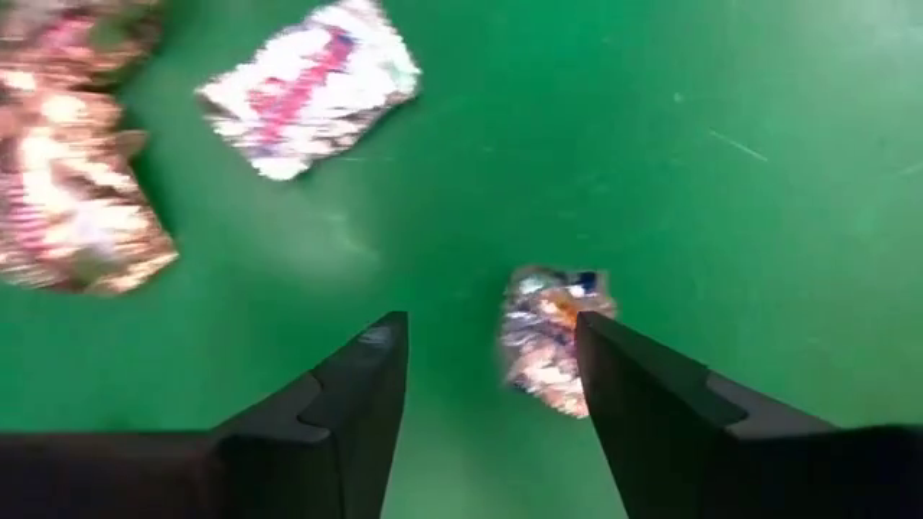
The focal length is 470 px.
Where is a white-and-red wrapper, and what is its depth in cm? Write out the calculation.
Location: (312, 87)
Edge pixels: (230, 146), (398, 34)
Size in the image = sqrt((398 - 230)**2 + (146 - 34)**2) = 202 px
Actual size ~ 5.3 cm
Depth = focal length * actual size / size in the image = 470 * 5.3 / 202 = 12.3 cm
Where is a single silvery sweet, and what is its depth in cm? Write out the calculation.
Location: (548, 336)
Edge pixels: (534, 395), (569, 272)
Size in the image = sqrt((569 - 534)**2 + (395 - 272)**2) = 128 px
Actual size ~ 3.5 cm
Depth = focal length * actual size / size in the image = 470 * 3.5 / 128 = 12.9 cm
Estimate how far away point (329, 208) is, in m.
0.130
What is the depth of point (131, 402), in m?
0.127
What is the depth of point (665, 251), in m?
0.134
